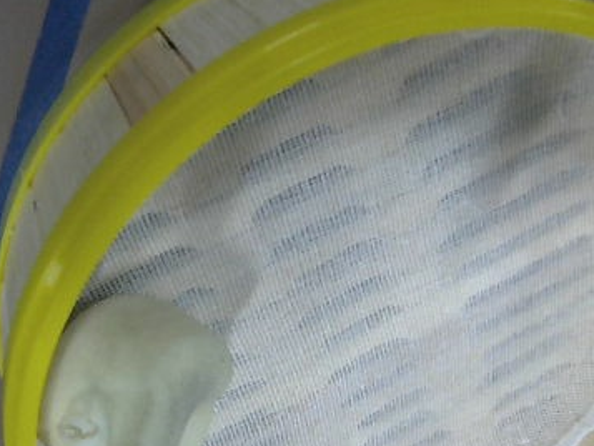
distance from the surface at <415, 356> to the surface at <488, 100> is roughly 0.092 m
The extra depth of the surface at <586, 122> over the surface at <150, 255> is 0.037 m.
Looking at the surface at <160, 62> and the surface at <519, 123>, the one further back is the surface at <519, 123>.
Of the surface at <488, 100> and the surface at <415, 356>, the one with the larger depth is the surface at <415, 356>.
